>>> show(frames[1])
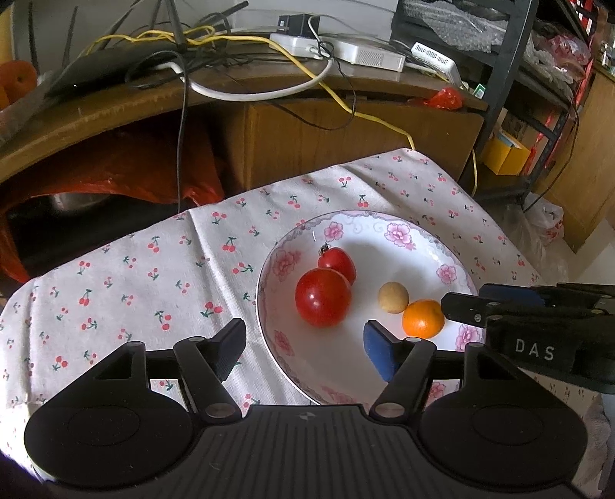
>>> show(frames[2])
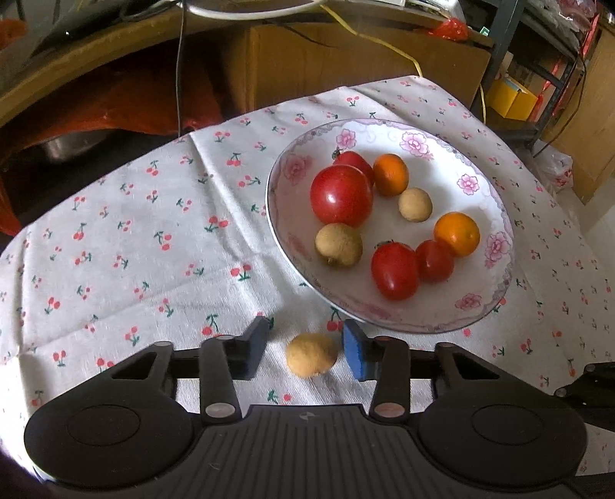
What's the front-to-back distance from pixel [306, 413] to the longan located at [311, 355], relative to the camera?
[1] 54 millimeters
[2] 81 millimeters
[2] 81 millimeters
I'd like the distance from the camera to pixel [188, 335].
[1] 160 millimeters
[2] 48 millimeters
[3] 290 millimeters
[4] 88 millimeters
[1] 160 millimeters
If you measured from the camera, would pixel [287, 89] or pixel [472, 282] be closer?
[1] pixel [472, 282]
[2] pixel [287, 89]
[1] pixel [472, 282]
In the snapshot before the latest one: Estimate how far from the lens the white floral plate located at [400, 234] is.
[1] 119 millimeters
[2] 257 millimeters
[2] 257 millimeters
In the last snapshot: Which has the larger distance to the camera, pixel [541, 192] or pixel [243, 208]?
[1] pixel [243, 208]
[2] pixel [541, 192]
[2] pixel [541, 192]
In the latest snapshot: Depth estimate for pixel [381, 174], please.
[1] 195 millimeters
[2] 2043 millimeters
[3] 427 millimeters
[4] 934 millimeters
[1] 195 millimeters
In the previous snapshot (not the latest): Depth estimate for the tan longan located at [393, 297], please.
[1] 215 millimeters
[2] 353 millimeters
[1] 215 millimeters
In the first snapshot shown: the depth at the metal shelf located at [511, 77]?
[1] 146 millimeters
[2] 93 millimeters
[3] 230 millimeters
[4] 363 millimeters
[4] 363 millimeters
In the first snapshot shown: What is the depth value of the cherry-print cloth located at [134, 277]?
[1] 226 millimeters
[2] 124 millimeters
[1] 226 millimeters
